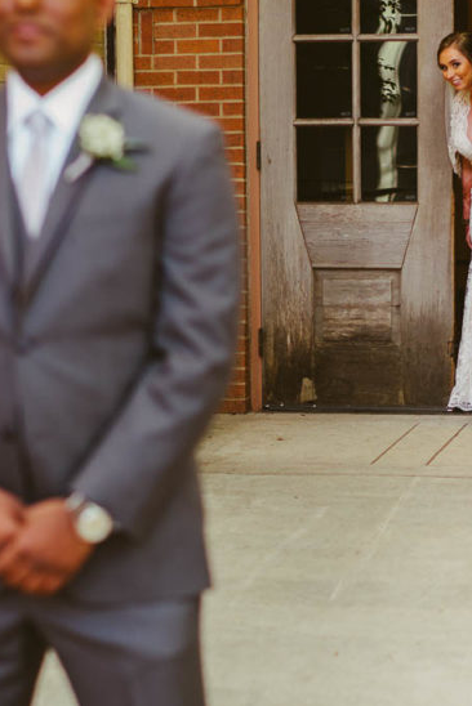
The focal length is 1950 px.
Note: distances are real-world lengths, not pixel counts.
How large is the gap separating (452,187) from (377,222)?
405mm

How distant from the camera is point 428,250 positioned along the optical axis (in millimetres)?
9683

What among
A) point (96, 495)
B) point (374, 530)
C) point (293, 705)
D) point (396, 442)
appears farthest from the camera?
point (396, 442)

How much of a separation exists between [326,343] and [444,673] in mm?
4476

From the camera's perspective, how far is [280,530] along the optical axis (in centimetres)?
709

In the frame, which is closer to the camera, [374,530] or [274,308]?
[374,530]

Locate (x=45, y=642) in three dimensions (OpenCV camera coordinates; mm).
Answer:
(-305, 463, 3112)

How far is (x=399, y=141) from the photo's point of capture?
973 centimetres

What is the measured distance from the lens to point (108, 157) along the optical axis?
2.94m

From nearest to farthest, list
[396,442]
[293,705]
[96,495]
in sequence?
[96,495] → [293,705] → [396,442]

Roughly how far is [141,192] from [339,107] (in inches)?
270

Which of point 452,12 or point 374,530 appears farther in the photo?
point 452,12

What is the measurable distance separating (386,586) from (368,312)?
361 centimetres

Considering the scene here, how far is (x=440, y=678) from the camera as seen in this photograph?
540 centimetres

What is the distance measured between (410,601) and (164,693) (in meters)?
3.24

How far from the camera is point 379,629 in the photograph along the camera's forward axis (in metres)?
5.86

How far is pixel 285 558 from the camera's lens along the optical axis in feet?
21.9

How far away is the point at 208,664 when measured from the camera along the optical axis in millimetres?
5578

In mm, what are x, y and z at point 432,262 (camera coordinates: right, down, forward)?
(973, -449, 9694)

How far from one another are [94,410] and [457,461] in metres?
5.47

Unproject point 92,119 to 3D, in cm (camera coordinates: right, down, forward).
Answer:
(-21, -35, 296)

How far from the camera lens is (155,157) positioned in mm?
2975

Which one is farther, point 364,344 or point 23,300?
point 364,344
